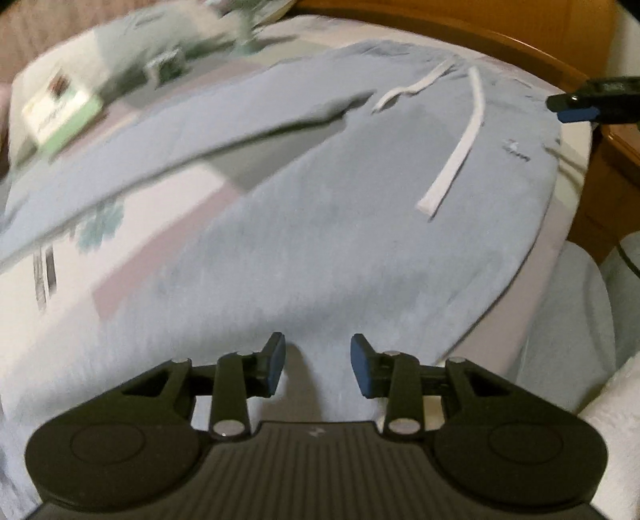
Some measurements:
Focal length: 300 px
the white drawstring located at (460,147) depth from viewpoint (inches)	11
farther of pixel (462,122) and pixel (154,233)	pixel (462,122)
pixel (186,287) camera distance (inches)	8
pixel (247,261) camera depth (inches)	8
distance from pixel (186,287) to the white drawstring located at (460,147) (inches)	11
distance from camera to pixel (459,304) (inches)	7
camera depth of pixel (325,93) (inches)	13
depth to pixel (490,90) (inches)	13
